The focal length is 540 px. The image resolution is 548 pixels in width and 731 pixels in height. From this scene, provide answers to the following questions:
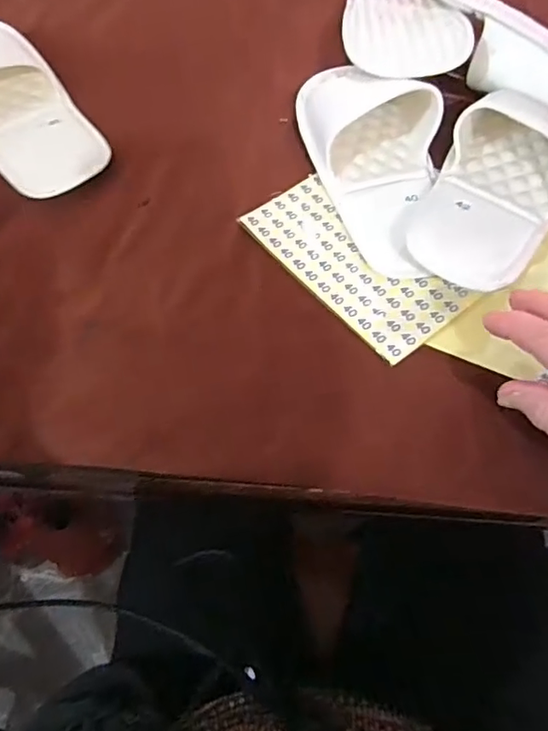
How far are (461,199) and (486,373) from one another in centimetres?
13.4

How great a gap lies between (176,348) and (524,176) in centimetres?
30.3

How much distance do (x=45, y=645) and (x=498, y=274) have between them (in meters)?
1.06

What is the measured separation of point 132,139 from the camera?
46.8 cm

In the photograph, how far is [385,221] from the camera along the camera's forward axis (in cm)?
42.0

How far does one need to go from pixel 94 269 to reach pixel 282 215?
15.6 centimetres

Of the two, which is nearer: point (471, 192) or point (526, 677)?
point (471, 192)

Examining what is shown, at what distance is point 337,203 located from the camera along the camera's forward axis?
43.5 cm

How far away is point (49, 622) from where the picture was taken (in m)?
1.02

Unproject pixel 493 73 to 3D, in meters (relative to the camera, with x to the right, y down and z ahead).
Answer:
(0.180, -0.243, 0.458)

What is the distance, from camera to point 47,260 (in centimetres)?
40.7

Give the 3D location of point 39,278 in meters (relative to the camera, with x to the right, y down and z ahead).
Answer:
(-0.181, -0.068, 0.398)

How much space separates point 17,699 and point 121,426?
3.105ft

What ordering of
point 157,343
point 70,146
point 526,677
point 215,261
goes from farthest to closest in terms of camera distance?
point 526,677 > point 70,146 > point 215,261 > point 157,343

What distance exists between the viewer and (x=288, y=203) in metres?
0.44

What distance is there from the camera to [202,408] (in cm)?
35.2

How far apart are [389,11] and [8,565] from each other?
1086 mm

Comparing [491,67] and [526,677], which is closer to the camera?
[491,67]

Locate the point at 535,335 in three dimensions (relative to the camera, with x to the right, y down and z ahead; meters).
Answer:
(0.139, -0.017, 0.302)

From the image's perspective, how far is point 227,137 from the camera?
46.8 cm

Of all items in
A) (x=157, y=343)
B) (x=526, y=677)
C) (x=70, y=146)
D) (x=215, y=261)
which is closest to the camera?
(x=157, y=343)

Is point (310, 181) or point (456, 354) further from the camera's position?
point (310, 181)

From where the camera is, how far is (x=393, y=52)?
447 millimetres
